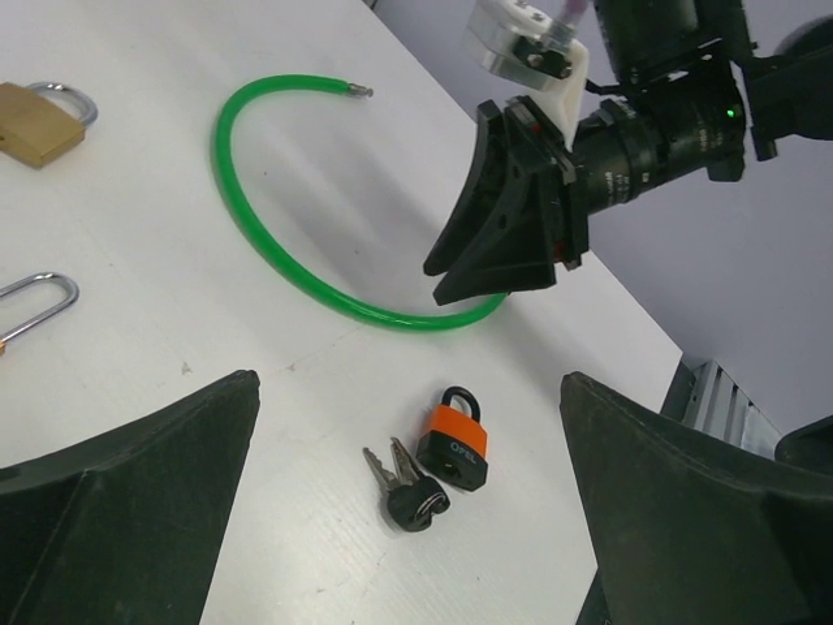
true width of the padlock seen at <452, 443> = 4.2 cm.
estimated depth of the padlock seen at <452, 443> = 31.5 cm.
